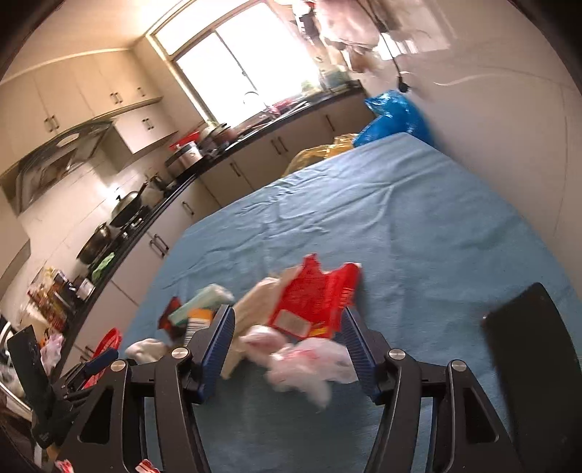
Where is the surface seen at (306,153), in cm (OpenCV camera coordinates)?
(9.1, -45.5, 96.0)

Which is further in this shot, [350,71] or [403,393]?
[350,71]

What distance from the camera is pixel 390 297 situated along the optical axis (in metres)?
0.181

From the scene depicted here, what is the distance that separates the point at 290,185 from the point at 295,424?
18.07 inches

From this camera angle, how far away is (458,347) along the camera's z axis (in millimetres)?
116

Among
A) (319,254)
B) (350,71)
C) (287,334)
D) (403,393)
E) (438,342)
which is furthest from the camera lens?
(350,71)

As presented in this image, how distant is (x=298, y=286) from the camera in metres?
0.221

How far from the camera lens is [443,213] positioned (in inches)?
8.35

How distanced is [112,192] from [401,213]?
201.3 cm

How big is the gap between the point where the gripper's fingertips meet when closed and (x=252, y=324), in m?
0.095

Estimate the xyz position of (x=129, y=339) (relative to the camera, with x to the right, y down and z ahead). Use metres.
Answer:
(-0.327, 0.182, 0.353)

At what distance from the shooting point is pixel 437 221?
210 millimetres

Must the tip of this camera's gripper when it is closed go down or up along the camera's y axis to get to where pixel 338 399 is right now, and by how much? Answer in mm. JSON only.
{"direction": "down", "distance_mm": 75}

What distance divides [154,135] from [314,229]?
2.046 meters

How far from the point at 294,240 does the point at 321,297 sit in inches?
4.83

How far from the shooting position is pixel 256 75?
5.152 feet

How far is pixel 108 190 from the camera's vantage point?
135.8 cm

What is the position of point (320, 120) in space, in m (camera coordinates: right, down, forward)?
(0.227, -0.879, 1.297)

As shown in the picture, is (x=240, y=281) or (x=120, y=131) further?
(x=120, y=131)

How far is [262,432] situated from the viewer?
0.456 ft

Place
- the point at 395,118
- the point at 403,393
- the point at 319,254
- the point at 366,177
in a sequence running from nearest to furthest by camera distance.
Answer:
the point at 403,393, the point at 319,254, the point at 366,177, the point at 395,118

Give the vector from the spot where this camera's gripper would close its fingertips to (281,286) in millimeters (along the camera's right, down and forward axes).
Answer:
(-6, -3, 86)

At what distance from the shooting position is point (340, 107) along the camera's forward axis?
1.218 m

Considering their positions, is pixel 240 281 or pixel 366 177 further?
pixel 366 177

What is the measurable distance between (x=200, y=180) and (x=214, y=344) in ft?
6.114

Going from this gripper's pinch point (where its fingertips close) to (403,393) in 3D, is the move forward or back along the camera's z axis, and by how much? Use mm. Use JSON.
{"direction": "back", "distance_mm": 76}

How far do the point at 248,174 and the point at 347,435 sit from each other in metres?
1.712
